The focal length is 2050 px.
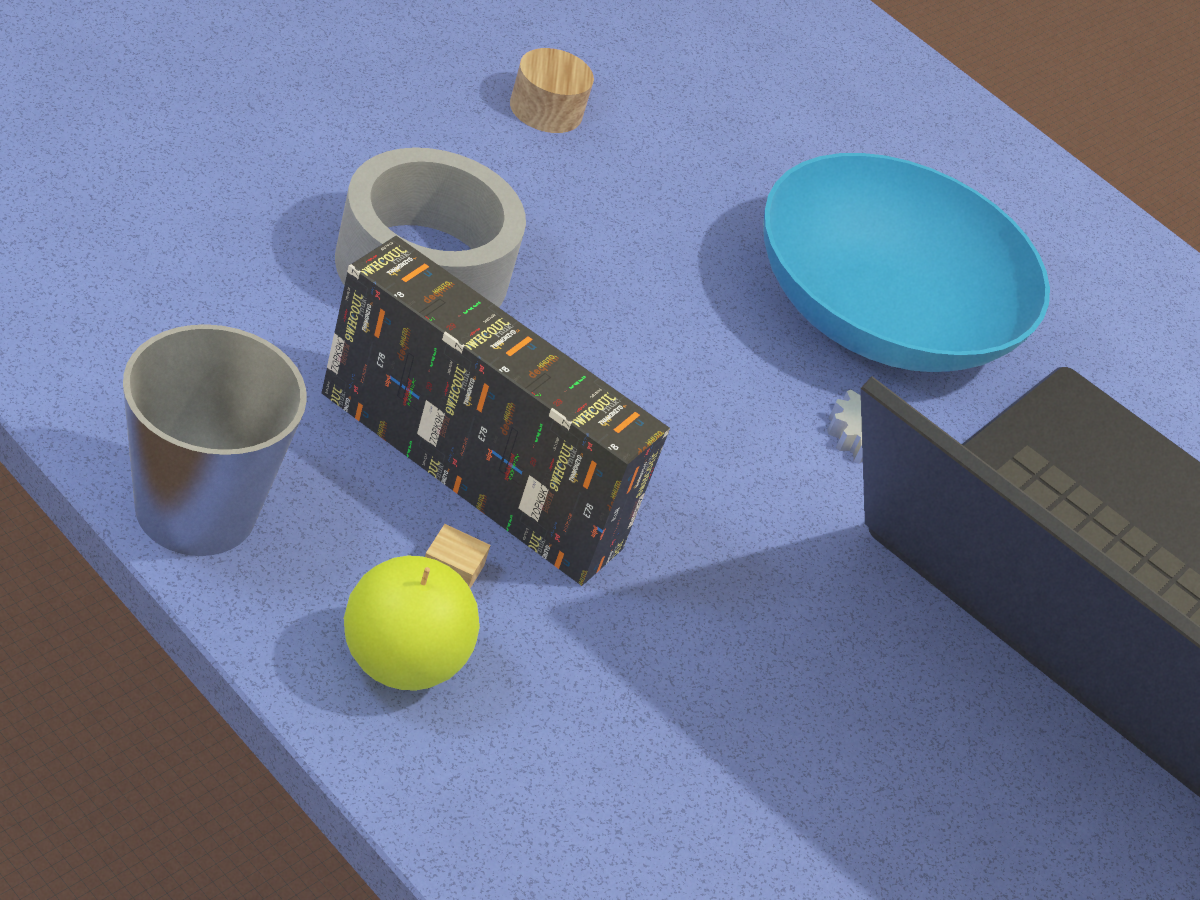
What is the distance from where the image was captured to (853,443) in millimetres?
1154

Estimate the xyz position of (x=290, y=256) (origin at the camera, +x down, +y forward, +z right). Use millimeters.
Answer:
(-109, 1155, -175)

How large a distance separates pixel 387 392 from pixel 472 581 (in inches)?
4.41

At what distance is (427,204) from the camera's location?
119.0 cm

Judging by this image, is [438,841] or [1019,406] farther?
[1019,406]

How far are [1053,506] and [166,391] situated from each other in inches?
19.53

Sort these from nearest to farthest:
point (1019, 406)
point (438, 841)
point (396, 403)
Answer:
point (438, 841) → point (396, 403) → point (1019, 406)

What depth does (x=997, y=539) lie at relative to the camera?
0.96 m

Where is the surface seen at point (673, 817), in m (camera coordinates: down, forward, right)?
(0.171, 0.954, 0.034)

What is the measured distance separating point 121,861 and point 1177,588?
2.867 ft

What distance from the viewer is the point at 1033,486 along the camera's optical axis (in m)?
1.16

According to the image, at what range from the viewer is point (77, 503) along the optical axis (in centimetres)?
99.5

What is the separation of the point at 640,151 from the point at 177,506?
466mm

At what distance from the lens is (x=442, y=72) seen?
1311 millimetres

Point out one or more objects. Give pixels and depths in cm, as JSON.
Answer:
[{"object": "cylinder", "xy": [551, 90], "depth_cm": 127.4}, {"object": "bowl", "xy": [903, 262], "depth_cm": 128.5}]

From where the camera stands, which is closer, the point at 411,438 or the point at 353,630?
the point at 353,630

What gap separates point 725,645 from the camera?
3.397ft

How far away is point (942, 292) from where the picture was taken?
127.4 centimetres
